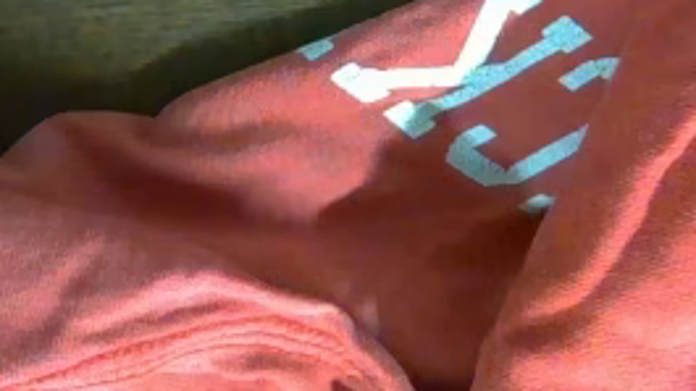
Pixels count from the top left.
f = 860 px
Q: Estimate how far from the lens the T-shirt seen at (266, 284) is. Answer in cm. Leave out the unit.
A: 16.4
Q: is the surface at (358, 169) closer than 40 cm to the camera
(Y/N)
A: Y
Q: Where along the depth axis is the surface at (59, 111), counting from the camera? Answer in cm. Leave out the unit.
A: 18.3
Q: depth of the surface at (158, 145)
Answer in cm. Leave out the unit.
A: 17.3
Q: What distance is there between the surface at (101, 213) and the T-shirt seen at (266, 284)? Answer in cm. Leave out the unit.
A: 3.5
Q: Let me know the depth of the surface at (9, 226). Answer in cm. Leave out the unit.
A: 15.3
